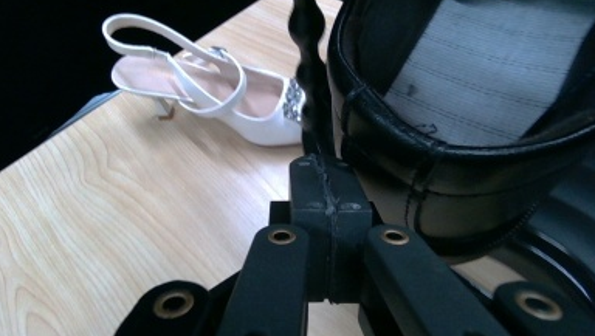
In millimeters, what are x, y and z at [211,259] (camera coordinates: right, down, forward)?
(-71, 75, 277)

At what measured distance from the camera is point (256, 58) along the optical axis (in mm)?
406

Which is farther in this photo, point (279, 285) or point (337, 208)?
point (337, 208)

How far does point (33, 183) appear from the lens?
13.43 inches

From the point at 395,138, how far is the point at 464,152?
15 mm

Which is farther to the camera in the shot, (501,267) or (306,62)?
(501,267)

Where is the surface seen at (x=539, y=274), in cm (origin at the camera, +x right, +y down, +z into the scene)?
(17.3, 7.6, 24.3)

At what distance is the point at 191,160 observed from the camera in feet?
1.095

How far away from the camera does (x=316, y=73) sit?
163mm

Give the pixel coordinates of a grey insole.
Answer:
(459, 96)

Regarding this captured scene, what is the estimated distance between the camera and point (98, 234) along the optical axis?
30.0 centimetres

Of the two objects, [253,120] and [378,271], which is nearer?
[378,271]

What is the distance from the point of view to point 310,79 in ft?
0.540

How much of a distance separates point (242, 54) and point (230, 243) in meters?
0.241

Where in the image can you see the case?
[451,169]

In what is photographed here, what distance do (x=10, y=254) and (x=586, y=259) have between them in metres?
0.472

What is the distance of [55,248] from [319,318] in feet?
0.800

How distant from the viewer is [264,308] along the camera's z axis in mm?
53

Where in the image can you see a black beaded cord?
(309, 56)

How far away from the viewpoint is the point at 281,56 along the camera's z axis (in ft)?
1.318
